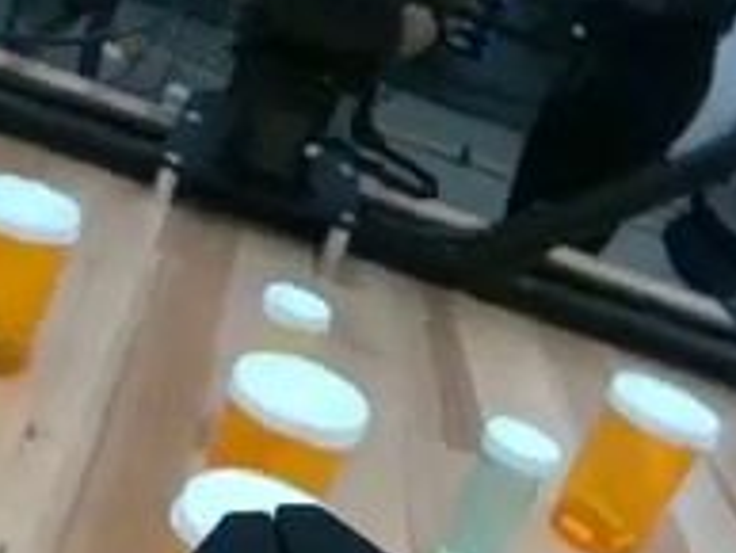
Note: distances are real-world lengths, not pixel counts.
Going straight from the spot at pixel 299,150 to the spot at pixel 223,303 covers 170 mm.
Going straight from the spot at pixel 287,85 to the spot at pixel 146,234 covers 139 mm.
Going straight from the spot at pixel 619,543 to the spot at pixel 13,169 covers 374 mm.
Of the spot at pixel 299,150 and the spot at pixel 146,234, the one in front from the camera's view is the spot at pixel 146,234.
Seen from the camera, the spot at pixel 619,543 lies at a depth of 521 mm.
